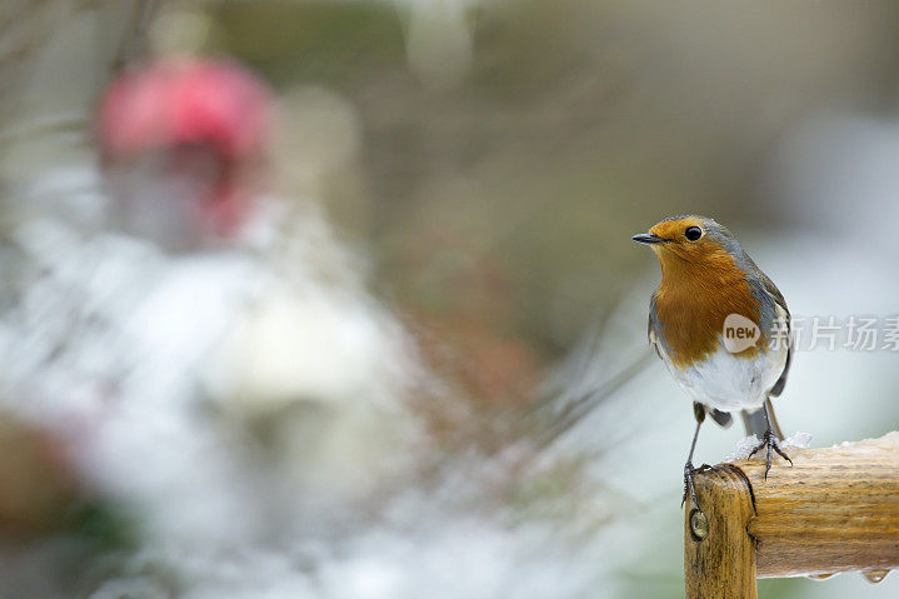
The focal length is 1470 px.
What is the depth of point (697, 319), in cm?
61.3
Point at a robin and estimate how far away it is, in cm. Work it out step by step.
Position in the image: (718, 328)
Edge pixels: (685, 215), (765, 478)
Apparent span = √((765 - 685)² + (478 - 215)²) = 275 px
Physical span ≈ 11.5 cm
Distance = focal length · physical span / apparent span = 1470 · 11.5 / 275 = 61.5 cm
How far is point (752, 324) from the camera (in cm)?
61.6
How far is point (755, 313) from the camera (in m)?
0.620
